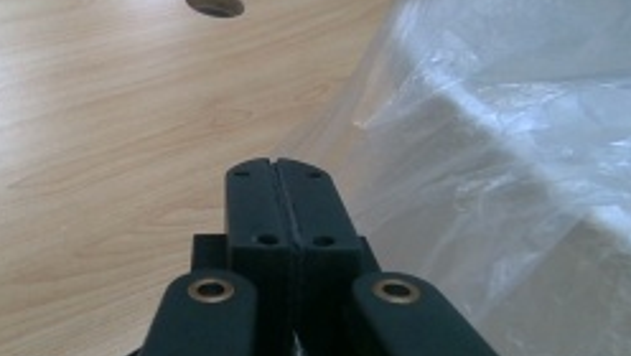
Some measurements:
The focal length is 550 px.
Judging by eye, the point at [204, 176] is 30 cm from the camera.
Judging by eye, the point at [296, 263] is 9 cm from the camera.
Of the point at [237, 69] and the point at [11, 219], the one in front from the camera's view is the point at [11, 219].
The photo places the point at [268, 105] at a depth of 37 cm.
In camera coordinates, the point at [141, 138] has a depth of 31 cm.
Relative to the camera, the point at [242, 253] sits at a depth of 8 cm.
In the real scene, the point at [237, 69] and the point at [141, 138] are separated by 11 cm, point to point.
